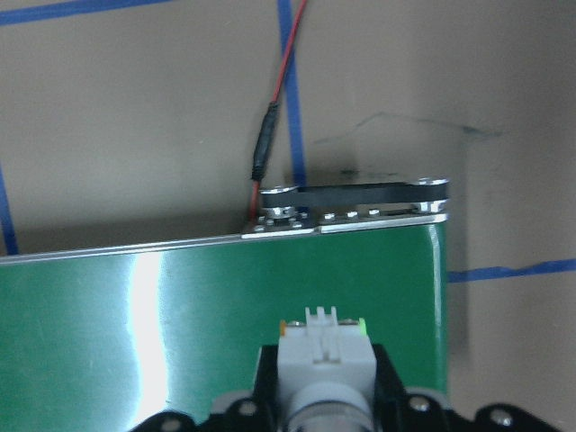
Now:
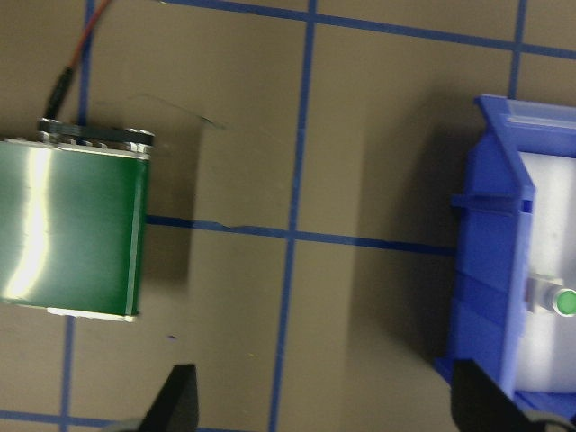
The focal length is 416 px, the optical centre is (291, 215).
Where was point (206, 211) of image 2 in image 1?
[485, 254]
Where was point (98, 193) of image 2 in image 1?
[389, 282]
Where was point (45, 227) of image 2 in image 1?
hidden
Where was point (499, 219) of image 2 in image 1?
out of view
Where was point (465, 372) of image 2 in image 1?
on the gripper
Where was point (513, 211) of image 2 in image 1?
out of view
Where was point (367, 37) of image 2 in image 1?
out of view
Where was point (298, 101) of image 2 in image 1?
out of view
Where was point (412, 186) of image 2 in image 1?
out of view
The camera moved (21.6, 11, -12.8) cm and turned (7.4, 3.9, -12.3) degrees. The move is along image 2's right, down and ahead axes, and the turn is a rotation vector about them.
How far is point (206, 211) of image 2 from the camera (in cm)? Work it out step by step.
Match in image 1: (485, 254)
Lens distortion: small
Corrected for the turn = (485, 254) rotated by (-7.4, -3.9, 12.3) degrees = (438, 345)
Shift in x = 438 - 206 = 232 px
Pixels from centre = 438 - 291 = 147 px
Depth = (focal length * move right - pixels from centre * move ahead) / shift = (416 * 21.6 - 147 * (-12.8)) / 232 = (8985.6 - (-1881.6)) / 232 = 10867.2 / 232 = 46.8 cm
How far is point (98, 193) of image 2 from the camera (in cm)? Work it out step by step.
Match in image 1: (389, 282)
Lens distortion: small
Corrected for the turn = (389, 282) rotated by (-7.4, -3.9, 12.3) degrees = (340, 354)
Shift in x = 340 - 98 = 242 px
Pixels from centre = 340 - 291 = 49 px
Depth = (focal length * move right - pixels from centre * move ahead) / shift = (416 * 21.6 - 49 * (-12.8)) / 242 = (8985.6 - (-627.2)) / 242 = 9612.8 / 242 = 39.7 cm
